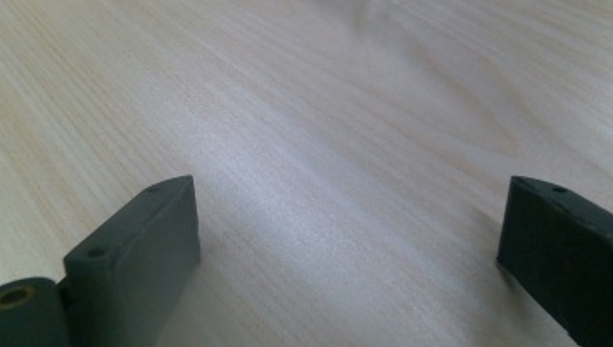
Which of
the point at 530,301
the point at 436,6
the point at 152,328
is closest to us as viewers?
the point at 152,328

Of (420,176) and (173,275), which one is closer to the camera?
(173,275)

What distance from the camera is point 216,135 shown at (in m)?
0.124

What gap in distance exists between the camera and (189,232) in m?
0.086

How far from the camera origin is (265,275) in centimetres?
10.2

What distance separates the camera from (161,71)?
0.451 ft

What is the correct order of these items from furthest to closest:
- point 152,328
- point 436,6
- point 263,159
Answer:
1. point 436,6
2. point 263,159
3. point 152,328

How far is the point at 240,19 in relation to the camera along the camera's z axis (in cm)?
14.9

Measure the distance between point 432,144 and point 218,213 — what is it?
0.071m

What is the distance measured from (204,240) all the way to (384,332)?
0.179 ft

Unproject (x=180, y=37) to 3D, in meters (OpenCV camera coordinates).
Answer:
(-0.049, -0.053, 0.145)

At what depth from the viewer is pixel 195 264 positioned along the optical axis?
10.2 cm

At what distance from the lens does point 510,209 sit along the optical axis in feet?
0.280

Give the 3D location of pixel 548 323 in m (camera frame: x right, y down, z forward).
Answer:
(0.063, 0.039, 0.095)

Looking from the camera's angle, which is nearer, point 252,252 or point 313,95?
point 252,252

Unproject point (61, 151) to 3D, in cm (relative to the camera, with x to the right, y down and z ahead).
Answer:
(-7.9, -0.7, 12.2)

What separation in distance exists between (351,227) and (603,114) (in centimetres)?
9.8

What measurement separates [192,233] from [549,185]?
0.269 feet

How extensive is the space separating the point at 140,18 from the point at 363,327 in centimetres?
14.1

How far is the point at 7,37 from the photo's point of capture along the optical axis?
0.480ft

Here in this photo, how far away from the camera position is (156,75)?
0.137m

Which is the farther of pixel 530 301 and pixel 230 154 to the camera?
pixel 230 154

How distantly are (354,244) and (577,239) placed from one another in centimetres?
5.3
